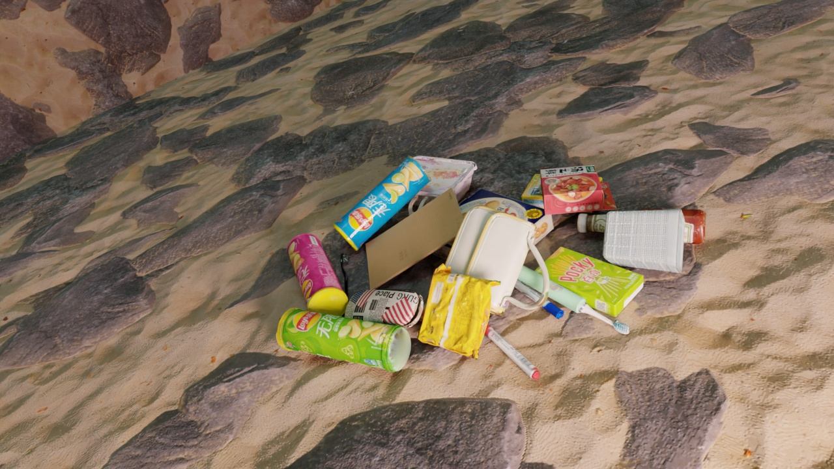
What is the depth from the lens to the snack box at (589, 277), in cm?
97.1
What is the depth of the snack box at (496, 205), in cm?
112.6
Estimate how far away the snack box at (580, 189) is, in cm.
110.6
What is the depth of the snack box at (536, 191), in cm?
118.8
